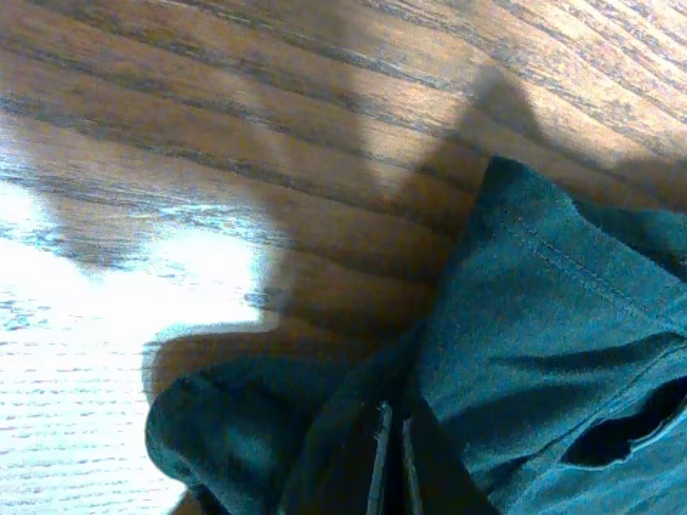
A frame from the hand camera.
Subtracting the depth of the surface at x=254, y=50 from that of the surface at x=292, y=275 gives 25 millimetres.
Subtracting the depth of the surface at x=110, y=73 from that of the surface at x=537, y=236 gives 35 millimetres.
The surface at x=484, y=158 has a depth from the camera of 120 millimetres.
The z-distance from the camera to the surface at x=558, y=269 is 129 millimetres.
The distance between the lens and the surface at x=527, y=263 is 126 millimetres.
